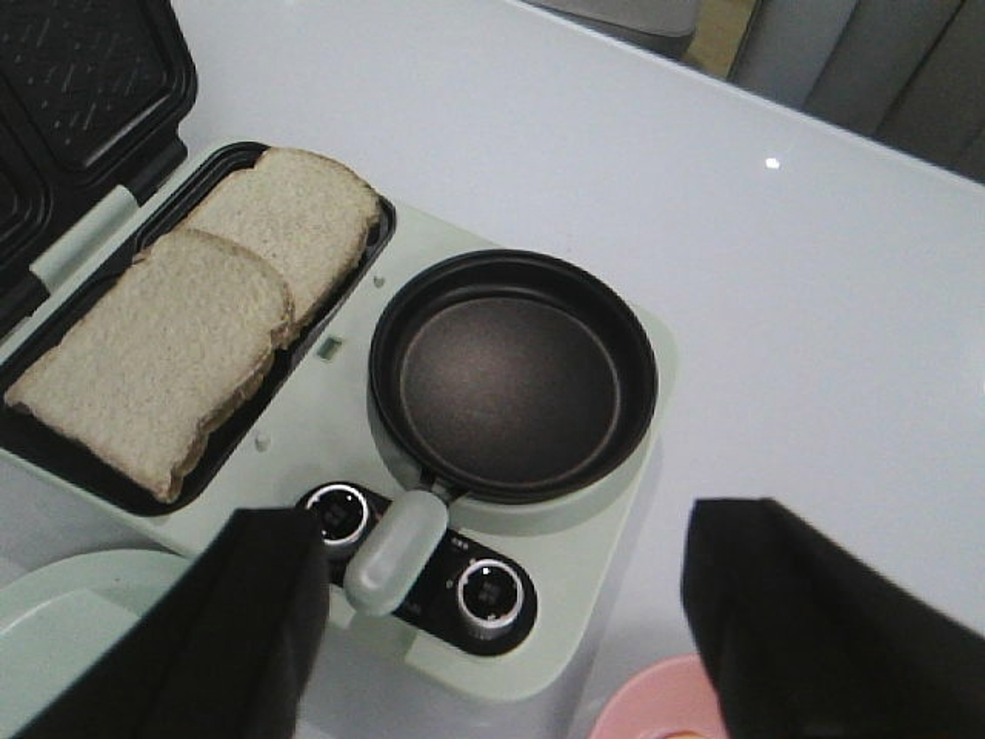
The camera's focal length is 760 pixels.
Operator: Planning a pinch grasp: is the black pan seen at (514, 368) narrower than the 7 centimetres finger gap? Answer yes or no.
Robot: No
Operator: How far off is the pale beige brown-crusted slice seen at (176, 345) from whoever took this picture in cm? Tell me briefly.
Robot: Close to 39.7 centimetres.
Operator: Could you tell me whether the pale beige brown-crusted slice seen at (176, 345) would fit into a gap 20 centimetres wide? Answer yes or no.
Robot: Yes
